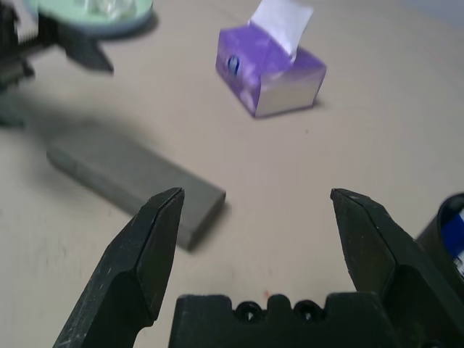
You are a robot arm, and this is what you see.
Planning a pinch grasp on the purple tissue box: how wide is it? In millimeters, please. Number only.
Answer: 85
The purple tissue box — real length? In millimeters, please. Number only.
Answer: 144
Let me know the depth of the purple tissue box. In millimeters, please. Number only.
Answer: 333
